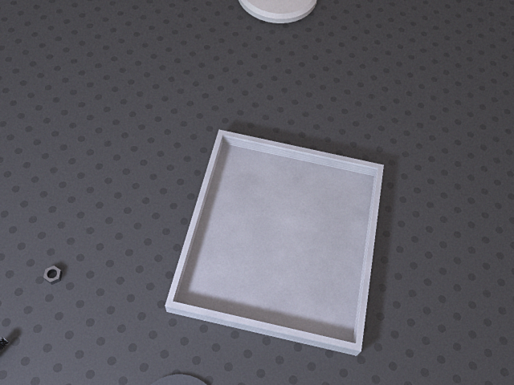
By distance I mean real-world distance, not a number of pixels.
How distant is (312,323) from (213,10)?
18.45 inches

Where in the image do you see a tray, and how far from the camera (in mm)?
[281,243], 624 mm

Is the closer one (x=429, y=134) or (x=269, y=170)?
(x=269, y=170)

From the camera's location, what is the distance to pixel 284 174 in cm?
66.7

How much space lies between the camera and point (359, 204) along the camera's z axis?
65.4 cm

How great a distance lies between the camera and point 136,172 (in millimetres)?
659

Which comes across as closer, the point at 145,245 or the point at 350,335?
the point at 350,335

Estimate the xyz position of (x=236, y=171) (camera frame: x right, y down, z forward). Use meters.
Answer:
(-0.025, -0.025, 0.665)

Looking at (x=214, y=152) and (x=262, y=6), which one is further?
(x=262, y=6)

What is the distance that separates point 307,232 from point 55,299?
0.28 m

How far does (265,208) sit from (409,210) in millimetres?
171

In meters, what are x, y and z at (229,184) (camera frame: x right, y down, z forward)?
(-0.033, -0.009, 0.656)

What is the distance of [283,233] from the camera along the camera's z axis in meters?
0.63

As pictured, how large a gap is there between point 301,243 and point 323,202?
6.0 centimetres

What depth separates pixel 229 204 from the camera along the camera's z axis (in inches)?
25.31

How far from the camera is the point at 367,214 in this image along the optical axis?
0.65m

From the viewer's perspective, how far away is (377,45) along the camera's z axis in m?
0.78

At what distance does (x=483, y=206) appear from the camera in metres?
0.67
